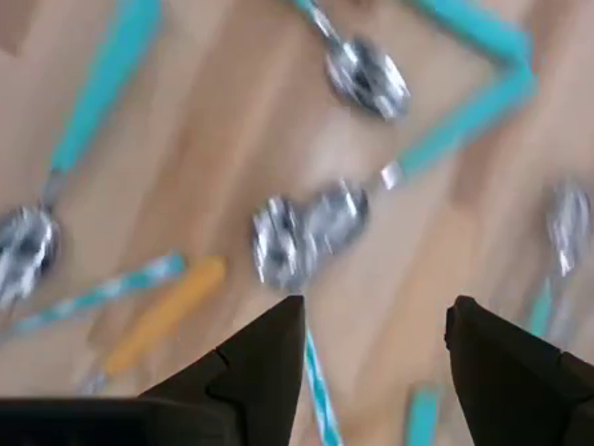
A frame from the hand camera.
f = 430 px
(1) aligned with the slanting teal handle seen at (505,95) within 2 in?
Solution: Nope.
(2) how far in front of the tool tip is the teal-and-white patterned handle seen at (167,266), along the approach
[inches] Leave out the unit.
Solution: 5.7
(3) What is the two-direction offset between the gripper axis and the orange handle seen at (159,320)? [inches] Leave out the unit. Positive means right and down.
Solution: [-4.7, 3.2]
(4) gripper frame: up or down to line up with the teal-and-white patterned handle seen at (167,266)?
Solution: down
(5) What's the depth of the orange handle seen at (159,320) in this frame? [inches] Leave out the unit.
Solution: 10.5
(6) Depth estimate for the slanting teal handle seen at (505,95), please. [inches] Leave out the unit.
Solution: 11.8
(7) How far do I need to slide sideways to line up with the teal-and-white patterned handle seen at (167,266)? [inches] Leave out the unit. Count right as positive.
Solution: -4.4
